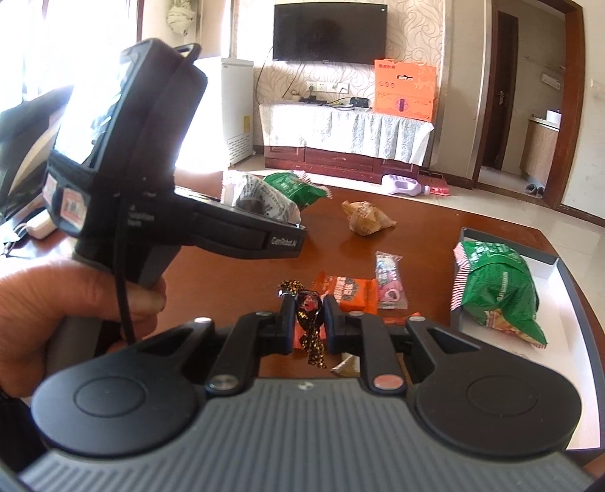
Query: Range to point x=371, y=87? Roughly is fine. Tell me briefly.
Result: Point x=371, y=87 sits about 2.0 m away.
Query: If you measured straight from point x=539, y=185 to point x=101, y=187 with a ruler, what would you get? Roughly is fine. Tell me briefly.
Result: Looks like 3.5 m.
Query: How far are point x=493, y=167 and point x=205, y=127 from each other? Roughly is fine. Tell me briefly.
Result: 3.3 m
